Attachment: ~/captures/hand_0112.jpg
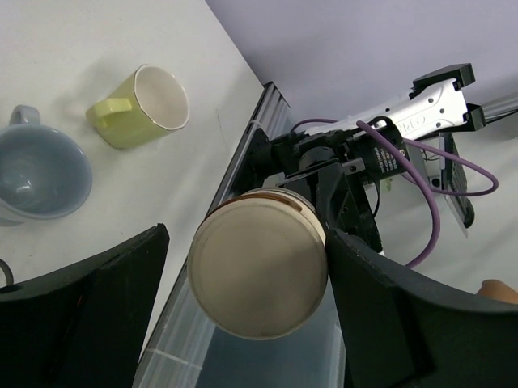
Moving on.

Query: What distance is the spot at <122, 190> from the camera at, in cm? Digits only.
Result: 43.7
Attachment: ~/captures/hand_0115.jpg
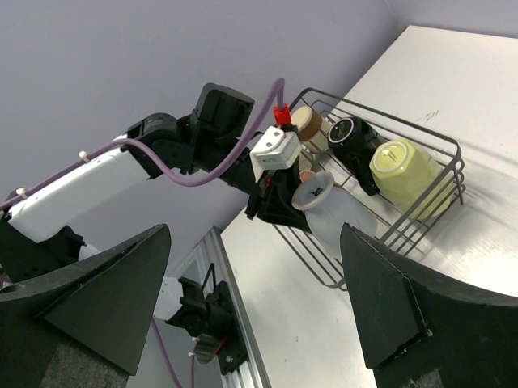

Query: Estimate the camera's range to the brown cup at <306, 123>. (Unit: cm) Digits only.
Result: 64.9
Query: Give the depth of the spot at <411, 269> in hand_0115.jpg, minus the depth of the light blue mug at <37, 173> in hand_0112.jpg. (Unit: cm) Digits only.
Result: -23.5
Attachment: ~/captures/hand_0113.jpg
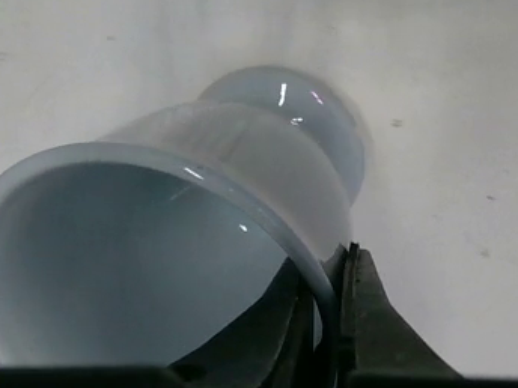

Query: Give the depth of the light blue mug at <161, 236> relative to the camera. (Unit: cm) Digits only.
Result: 17.7
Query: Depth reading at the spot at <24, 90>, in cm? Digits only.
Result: 22.0
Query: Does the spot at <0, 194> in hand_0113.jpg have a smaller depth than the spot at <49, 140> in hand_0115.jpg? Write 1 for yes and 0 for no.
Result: 1
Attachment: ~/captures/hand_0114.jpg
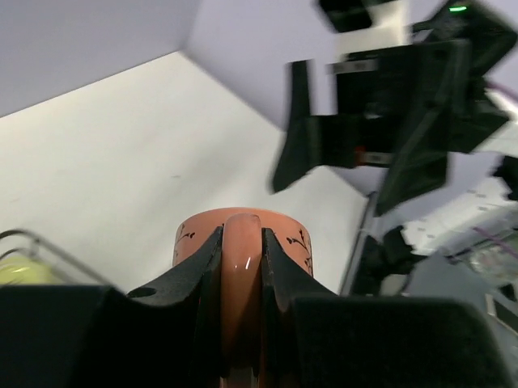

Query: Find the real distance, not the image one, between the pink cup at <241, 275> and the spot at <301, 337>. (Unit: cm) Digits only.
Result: 7.1
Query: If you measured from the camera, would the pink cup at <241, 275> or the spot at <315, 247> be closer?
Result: pink cup at <241, 275>
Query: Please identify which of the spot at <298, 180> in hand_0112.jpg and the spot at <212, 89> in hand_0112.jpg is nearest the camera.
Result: spot at <298, 180> in hand_0112.jpg
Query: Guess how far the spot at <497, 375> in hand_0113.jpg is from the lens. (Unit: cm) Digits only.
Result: 24.3
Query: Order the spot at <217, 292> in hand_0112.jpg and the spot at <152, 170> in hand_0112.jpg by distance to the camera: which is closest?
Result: spot at <217, 292> in hand_0112.jpg
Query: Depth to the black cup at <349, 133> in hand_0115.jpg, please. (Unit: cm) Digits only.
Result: 49.5
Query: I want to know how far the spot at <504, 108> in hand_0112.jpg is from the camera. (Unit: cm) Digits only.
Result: 73.6
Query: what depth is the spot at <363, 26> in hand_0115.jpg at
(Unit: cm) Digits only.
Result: 75.7
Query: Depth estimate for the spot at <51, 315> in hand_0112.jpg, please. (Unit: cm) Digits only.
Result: 6.8
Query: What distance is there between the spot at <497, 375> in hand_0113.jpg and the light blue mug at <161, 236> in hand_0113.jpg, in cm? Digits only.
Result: 16.0
